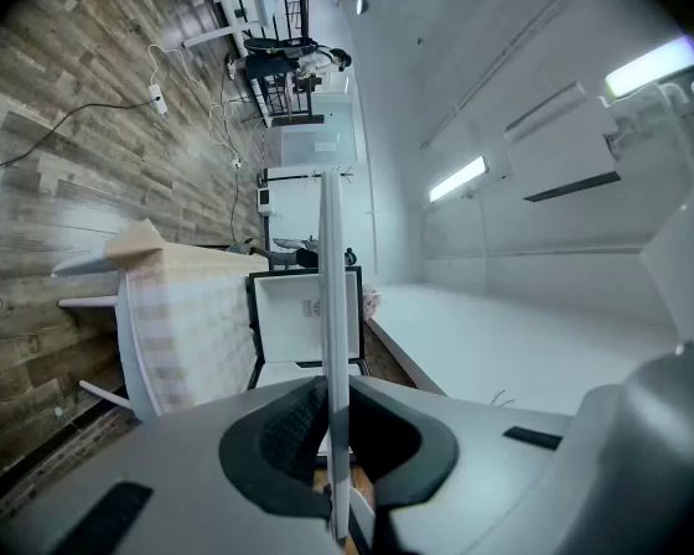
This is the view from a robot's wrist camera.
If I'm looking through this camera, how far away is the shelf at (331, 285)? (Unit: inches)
Its depth is about 3.3 in.

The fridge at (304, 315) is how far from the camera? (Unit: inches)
Roughly 31.6 in from the viewpoint.

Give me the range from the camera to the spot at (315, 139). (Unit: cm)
347.5 cm.

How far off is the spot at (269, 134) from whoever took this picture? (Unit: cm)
339.8 cm from the camera.

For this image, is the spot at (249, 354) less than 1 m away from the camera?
Yes

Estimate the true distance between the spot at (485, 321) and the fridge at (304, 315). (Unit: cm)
About 114.8 cm.

